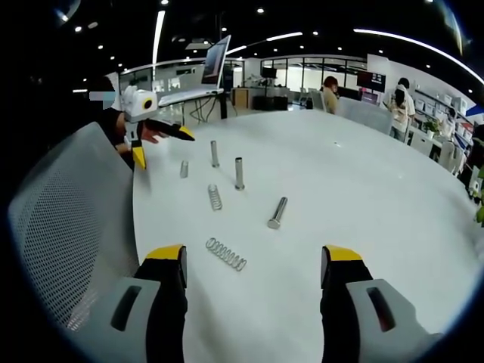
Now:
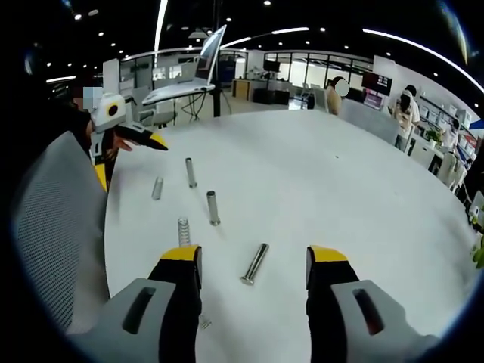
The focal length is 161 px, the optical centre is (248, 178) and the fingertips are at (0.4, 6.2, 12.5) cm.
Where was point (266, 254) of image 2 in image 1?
[286, 204]
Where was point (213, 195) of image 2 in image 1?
[240, 160]
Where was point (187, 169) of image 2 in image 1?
[212, 150]
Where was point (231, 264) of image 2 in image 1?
[258, 214]
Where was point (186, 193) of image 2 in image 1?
[210, 171]
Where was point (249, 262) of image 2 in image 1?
[273, 211]
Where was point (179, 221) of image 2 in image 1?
[209, 188]
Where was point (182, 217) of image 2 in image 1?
[211, 184]
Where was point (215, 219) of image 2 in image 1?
[240, 185]
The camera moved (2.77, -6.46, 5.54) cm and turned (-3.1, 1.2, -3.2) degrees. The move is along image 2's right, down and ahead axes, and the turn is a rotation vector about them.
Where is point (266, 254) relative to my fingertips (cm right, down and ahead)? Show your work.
In image 1: (286, 204)
Lens distortion: too large to triangulate
Estimated depth ≈ 18.9 cm
Right of the camera ≈ 2.3 cm
Down from the camera ≈ 9.7 cm
Offset = (right, down, depth) − fingertips = (2.3, 9.7, 18.9) − (0.4, 6.2, 12.5) = (1.9, 3.5, 6.4) cm
Would closing now pinch that exact spot? no
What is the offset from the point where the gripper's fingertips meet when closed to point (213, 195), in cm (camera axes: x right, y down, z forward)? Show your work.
In image 1: (240, 160)
Lens distortion: small
Without the rotation = (240, 160) rotated by (3.1, -1.2, 3.2) degrees = (238, 151)
Shift in y = 151 − 195 = -44 px
Pixels from centre = 151 − 178 = -27 px
Depth = (focal length × move down − pixels from centre × move ahead) ÷ shift = (161 × (-6.46) − (-27) × 5.54) ÷ (-44) = (-1040.06 − (-149.58)) ÷ (-44) = -890.48 ÷ (-44) = 20.2 cm
Right of the camera = (x − centre x) × depth ÷ focal length = (213 − 248) × 20.2 ÷ 161 = -4.4 cm
Down from the camera = (y − centre y) × depth ÷ focal length = (195 − 178) × 20.2 ÷ 161 = 2.1 cm
Offset = (right, down, depth) − fingertips = (-4.4, 2.1, 20.2) − (0.4, 6.2, 12.5) = (-4.8, -4.1, 7.7) cm
Would closing now pinch that exact spot? no
